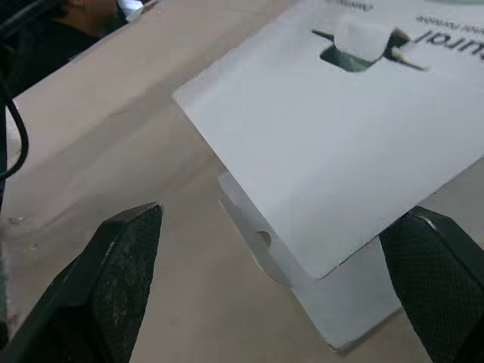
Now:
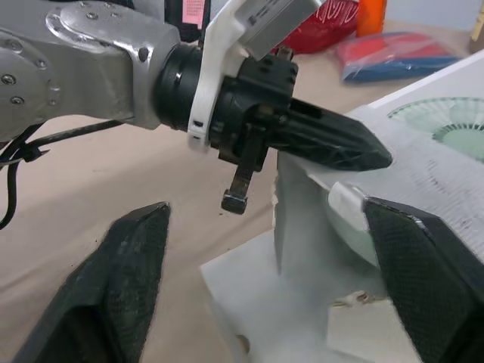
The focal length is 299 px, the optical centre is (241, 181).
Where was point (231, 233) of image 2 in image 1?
hidden
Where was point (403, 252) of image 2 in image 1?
on the gripper
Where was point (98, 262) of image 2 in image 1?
on the gripper
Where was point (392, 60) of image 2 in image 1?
out of view
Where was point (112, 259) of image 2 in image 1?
on the gripper
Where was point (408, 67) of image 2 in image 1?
out of view
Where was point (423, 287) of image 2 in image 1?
on the gripper
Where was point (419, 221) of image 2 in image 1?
on the gripper
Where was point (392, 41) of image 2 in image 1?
out of view
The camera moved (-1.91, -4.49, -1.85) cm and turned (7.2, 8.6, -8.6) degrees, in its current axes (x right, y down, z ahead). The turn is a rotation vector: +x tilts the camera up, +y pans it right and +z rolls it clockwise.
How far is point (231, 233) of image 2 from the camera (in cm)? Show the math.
Match in image 1: hidden, so can't triangulate
Estimated depth: about 28.0 cm
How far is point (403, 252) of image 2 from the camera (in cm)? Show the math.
Match in image 1: it moves with the camera, so can't triangulate
Estimated depth: about 7.8 cm
